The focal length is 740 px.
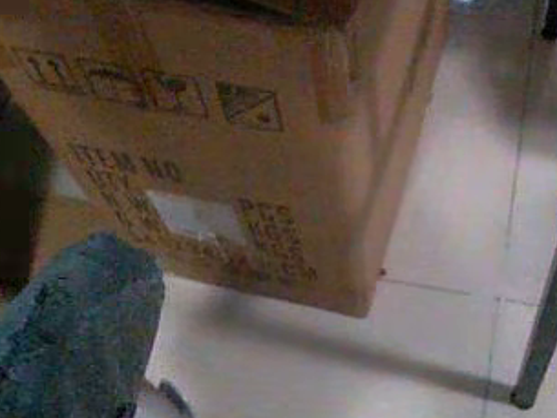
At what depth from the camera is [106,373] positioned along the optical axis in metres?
0.083

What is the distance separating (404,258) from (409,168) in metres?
0.125

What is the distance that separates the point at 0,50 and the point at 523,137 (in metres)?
0.634

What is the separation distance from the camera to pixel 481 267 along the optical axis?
2.901ft

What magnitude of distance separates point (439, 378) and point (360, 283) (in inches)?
5.80

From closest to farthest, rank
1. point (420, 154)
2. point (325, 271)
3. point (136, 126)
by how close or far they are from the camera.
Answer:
point (136, 126) → point (325, 271) → point (420, 154)

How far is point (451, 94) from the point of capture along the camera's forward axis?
100.4 centimetres

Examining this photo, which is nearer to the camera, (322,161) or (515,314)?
(322,161)

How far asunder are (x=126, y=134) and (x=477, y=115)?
49.8 cm

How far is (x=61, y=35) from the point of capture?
23.62 inches

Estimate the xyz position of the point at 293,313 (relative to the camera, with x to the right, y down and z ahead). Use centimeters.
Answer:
(1.9, 12.8, 90.8)

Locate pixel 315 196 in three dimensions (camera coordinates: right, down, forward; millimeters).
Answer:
(34, -12, 682)

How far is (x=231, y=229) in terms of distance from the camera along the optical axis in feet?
2.621

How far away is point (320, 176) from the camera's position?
646 millimetres

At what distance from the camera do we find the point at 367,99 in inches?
24.09

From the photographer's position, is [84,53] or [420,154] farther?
[420,154]

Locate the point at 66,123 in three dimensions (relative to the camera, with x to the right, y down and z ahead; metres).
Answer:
(-0.200, -0.082, 0.724)

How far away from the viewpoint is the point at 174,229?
0.849 meters

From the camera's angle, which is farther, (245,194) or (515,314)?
(515,314)

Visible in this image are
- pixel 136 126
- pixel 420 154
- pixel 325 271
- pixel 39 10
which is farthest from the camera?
pixel 420 154

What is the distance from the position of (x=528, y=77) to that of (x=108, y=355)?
1.001 meters

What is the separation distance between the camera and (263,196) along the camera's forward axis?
71.2 cm

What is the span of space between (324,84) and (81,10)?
0.619 feet
